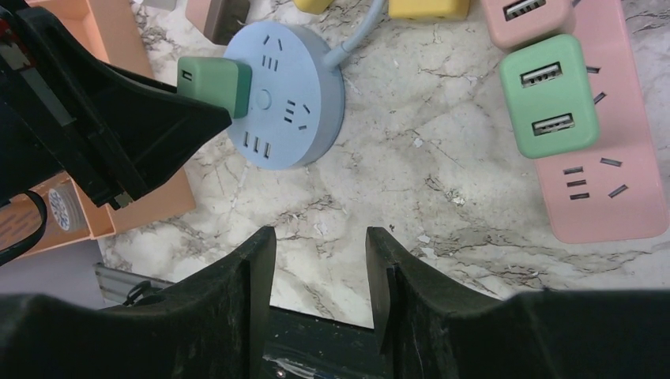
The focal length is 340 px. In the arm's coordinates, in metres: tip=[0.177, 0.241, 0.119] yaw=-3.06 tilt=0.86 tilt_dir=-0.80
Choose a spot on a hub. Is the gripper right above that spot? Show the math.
Hub: pixel (296, 110)
Where the gripper would land: (419, 186)
Gap right in the picture: about -0.080 m
Gap up in the picture: about 0.050 m
Picture right, in the arm's axes = (cos(yaw), sin(yaw)) = (cos(-3.06), sin(-3.06)) = (-0.997, -0.082)
Picture up, in the arm's axes = (-sin(yaw), cos(yaw)) = (0.082, -0.997)
Move = gap right * picture right + gap up * picture up = -0.080 * (-0.997, -0.082) + 0.050 * (0.082, -0.997) = (0.084, -0.043) m
New position = tip + move = (0.177, 0.241) + (0.084, -0.043) = (0.261, 0.198) m
Distance to move = sqrt(0.084^2 + (-0.043)^2) = 0.094 m
Lined up (within 0.02 m)? 0.094 >= 0.02, so no
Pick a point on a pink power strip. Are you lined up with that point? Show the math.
Pink power strip: pixel (608, 158)
Where the gripper would land: (419, 186)
Gap right in the picture: about 0.097 m
Gap up in the picture: about 0.032 m
Picture right, in the arm's axes = (cos(yaw), sin(yaw)) = (cos(-3.06), sin(-3.06)) = (-0.997, -0.082)
Picture up, in the arm's axes = (-sin(yaw), cos(yaw)) = (0.082, -0.997)
Move = gap right * picture right + gap up * picture up = 0.097 * (-0.997, -0.082) + 0.032 * (0.082, -0.997) = (-0.094, -0.040) m
New position = tip + move = (0.177, 0.241) + (-0.094, -0.040) = (0.083, 0.201) m
Distance to move = sqrt((-0.094)^2 + (-0.040)^2) = 0.102 m
Lined up (within 0.02 m)? 0.102 >= 0.02, so no
